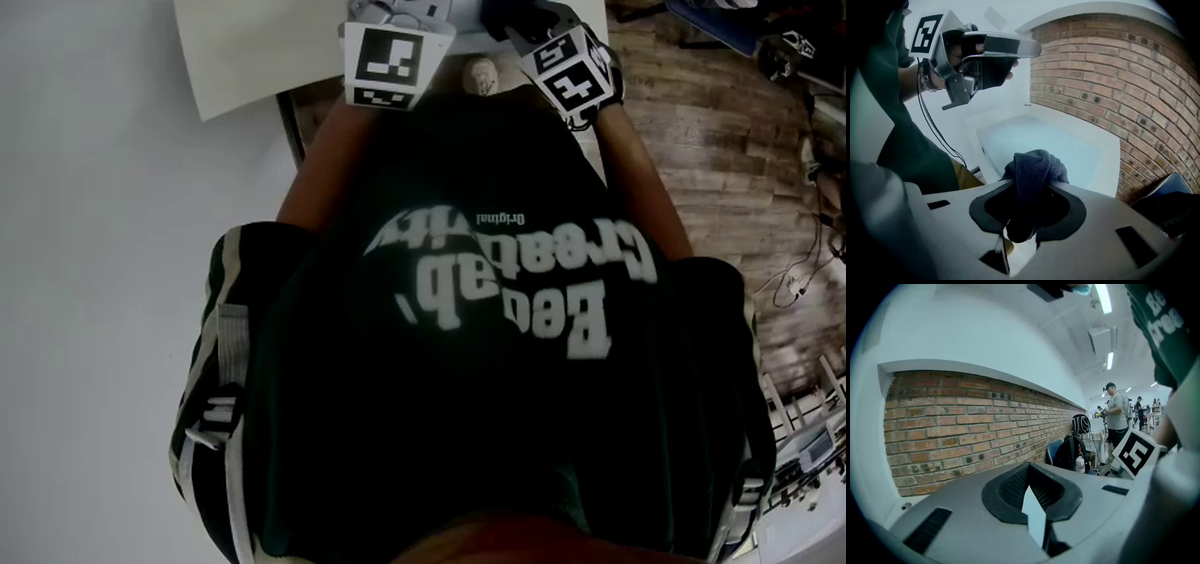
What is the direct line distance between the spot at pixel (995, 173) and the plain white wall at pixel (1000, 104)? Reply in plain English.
61.1 centimeters
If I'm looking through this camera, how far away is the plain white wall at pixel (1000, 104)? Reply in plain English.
About 66.0 centimeters.
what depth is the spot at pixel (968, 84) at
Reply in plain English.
9.7 centimeters, roughly.
